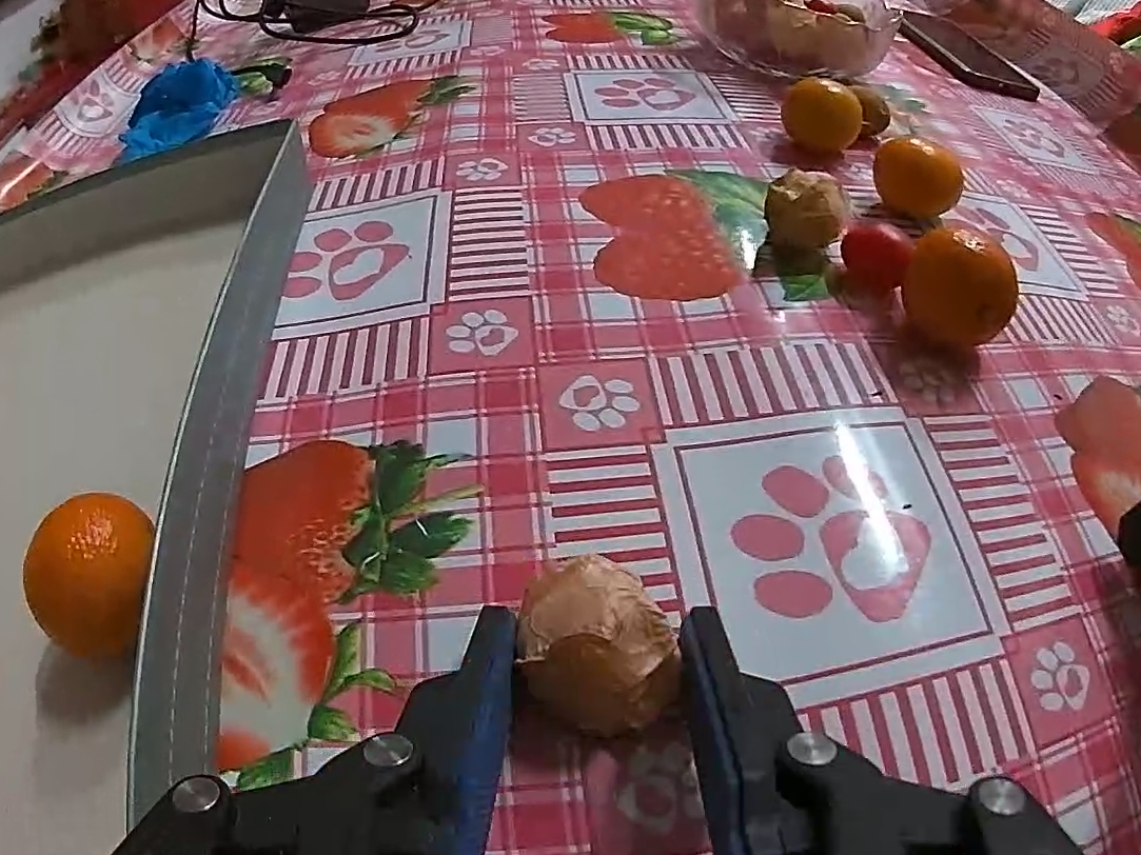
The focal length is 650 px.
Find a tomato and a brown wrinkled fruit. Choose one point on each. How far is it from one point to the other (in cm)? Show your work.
Tomato: at (872, 249), depth ≈ 18.0 cm
Brown wrinkled fruit: at (603, 667), depth ≈ 10.3 cm
Difference across the image ≈ 13.2 cm
Depth difference = 18.0 - 10.3 = 7.7 cm
Distance = sqrt(difference across the image^2 + depth difference^2) = sqrt(13.2^2 + 7.7^2) = 15.3 cm
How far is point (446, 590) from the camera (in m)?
0.133
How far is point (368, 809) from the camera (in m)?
0.065
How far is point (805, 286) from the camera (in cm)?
19.1
